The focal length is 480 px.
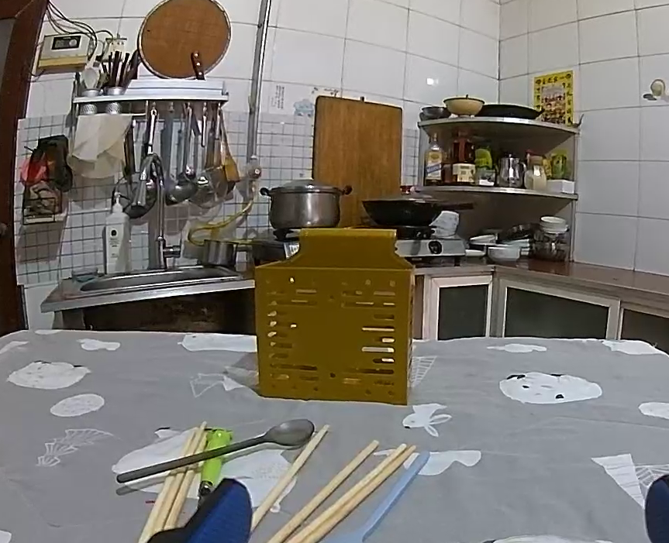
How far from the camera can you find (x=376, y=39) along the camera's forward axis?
204.3 centimetres

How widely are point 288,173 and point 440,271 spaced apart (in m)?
0.756

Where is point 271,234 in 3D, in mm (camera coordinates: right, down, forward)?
(-239, -142, 1800)

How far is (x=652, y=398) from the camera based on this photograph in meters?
0.405

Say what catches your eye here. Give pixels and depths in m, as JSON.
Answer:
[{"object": "green-handled fork", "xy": [212, 442], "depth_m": 0.351}, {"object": "grey animal-print tablecloth", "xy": [522, 420], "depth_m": 0.384}, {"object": "gold perforated utensil holder", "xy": [334, 322], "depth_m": 0.447}]

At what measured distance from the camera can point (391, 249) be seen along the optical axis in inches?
19.86

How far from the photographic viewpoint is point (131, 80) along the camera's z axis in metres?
1.570

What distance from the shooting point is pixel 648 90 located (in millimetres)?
1608

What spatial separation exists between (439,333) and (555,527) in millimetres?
1435

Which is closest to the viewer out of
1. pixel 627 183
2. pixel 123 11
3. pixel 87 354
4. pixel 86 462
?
pixel 86 462

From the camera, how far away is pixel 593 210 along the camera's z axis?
75.11 inches

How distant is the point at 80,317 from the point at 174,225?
23.34 inches

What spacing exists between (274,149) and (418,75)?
2.700ft

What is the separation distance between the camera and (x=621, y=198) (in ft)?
5.807

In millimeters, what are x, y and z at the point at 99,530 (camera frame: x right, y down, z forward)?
(-156, 149, 240)

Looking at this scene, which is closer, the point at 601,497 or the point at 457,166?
the point at 601,497

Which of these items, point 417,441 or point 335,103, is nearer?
point 417,441

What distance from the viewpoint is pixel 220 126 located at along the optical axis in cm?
172.7
